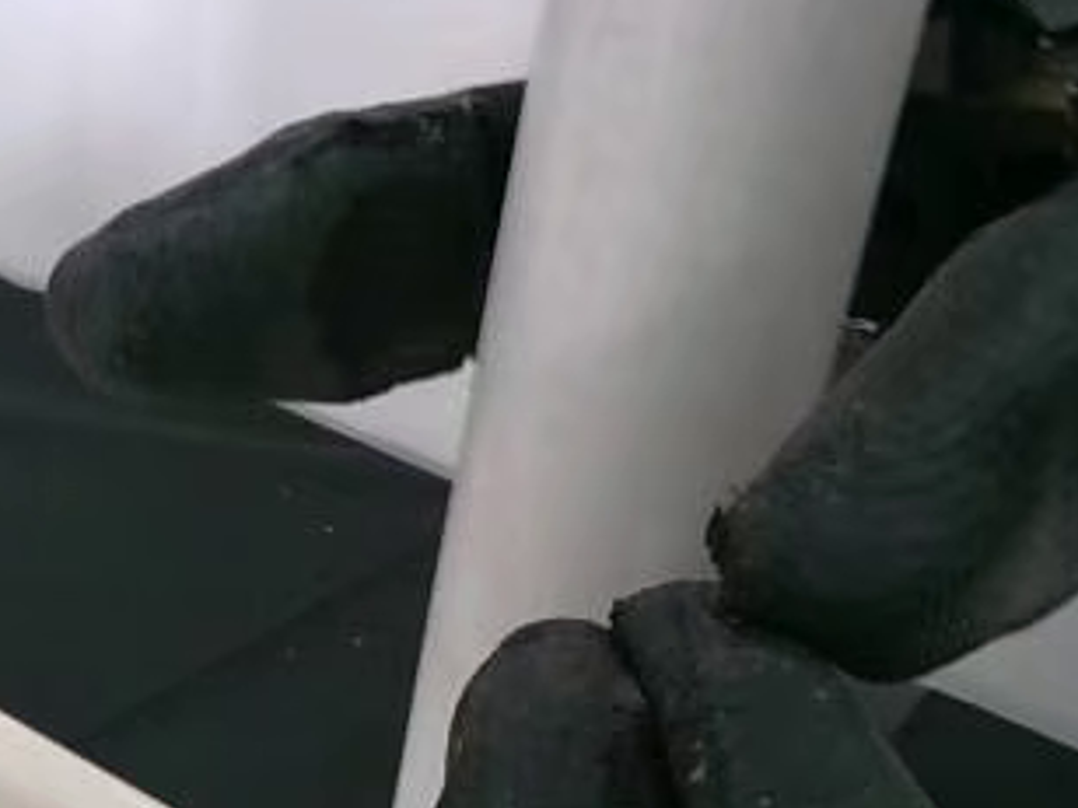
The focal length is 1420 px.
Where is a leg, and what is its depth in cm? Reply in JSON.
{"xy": [701, 120], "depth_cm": 12.3}
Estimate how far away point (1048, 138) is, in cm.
14.0
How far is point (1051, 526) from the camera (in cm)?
9.5
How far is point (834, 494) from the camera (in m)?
0.090
